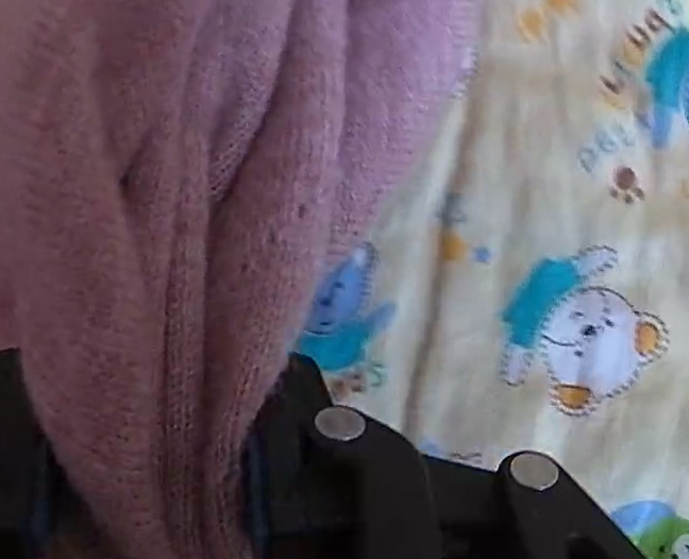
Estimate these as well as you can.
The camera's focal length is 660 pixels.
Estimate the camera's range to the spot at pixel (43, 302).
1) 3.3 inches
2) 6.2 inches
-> 1) 3.3 inches
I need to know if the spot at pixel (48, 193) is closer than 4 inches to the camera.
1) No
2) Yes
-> 2) Yes
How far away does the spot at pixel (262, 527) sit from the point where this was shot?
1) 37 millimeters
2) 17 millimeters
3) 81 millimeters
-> 3) 81 millimeters
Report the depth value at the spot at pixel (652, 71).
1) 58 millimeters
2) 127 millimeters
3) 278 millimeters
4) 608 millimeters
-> 2) 127 millimeters
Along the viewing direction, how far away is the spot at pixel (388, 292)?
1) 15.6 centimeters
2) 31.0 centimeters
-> 1) 15.6 centimeters
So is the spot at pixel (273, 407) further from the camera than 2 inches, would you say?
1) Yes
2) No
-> 1) Yes
